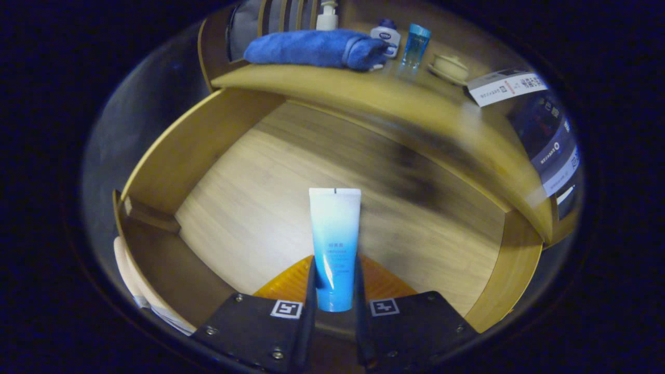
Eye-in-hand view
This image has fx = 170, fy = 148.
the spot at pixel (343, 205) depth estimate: 5 inches
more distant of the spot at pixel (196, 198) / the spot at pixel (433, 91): the spot at pixel (196, 198)
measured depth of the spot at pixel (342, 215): 5 inches
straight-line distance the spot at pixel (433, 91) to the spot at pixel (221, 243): 13 inches
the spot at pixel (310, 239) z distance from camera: 7 inches
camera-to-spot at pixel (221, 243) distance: 7 inches
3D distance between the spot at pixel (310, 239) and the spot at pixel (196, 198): 7 inches
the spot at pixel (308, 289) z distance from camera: 3 inches
